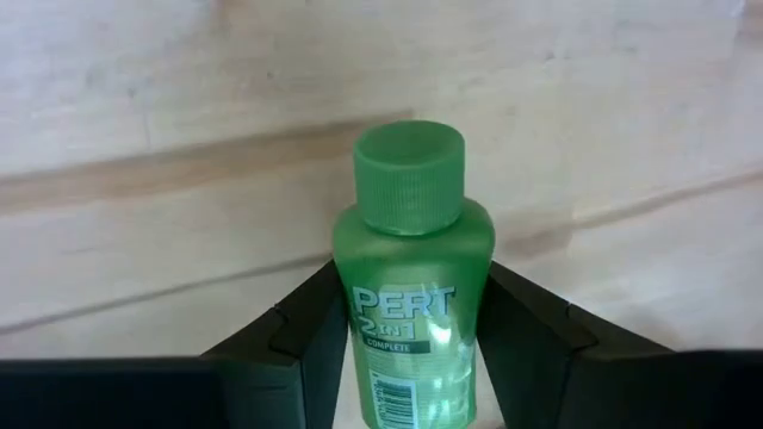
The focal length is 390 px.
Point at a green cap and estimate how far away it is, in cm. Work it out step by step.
Pixel: (409, 150)
Edges: (355, 178), (463, 178)
Size in the image = 463 − 355 = 108 px
Actual size ≈ 2.3 cm
Depth = focal length × actual size ÷ size in the image = 390 × 2.3 ÷ 108 = 8.3 cm
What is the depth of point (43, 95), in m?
0.097
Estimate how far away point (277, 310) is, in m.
0.073
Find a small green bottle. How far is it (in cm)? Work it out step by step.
Pixel: (414, 236)
Edges: (340, 274), (487, 274)
Size in the image = 487 − 340 = 147 px
Actual size ≈ 3.3 cm
Depth = focal length × actual size ÷ size in the image = 390 × 3.3 ÷ 147 = 8.8 cm
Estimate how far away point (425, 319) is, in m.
0.087
